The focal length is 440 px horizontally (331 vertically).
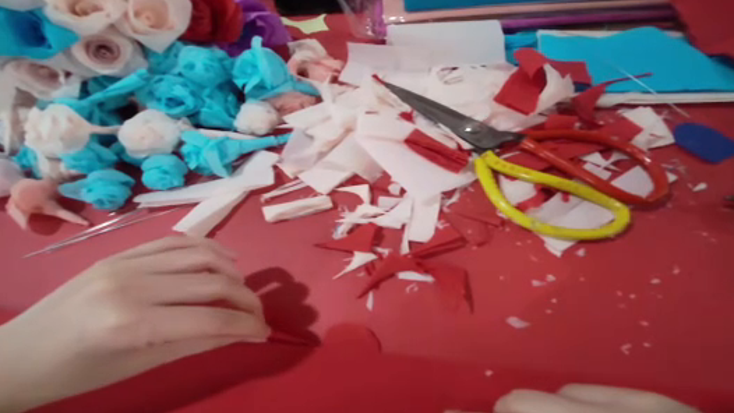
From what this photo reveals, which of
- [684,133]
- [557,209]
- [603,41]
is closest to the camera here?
[557,209]

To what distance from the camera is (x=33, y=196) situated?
271mm

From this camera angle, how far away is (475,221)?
26.2 cm

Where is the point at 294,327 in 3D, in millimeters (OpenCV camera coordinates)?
(-39, 87, 232)

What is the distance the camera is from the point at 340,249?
0.846 feet

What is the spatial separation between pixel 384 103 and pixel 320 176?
83 millimetres

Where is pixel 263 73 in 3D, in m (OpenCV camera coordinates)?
(-0.065, -0.111, 0.277)

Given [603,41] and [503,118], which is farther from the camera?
[603,41]

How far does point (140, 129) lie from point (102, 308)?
165 millimetres

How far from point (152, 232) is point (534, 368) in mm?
240

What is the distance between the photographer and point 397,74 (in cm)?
33.2

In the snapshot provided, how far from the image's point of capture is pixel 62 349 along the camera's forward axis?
6.07 inches

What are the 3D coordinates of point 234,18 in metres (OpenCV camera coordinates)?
(-0.097, -0.180, 0.321)

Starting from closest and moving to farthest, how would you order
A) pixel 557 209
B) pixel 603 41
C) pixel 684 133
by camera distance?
pixel 557 209, pixel 684 133, pixel 603 41

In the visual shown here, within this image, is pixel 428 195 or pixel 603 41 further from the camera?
pixel 603 41

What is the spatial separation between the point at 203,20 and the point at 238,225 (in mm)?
202

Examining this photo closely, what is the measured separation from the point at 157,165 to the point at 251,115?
0.08 m

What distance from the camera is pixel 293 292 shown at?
0.801 feet

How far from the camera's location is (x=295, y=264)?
255 mm

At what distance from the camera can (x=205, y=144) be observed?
27.7cm

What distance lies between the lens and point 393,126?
0.29 m

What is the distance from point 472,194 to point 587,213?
0.07 meters
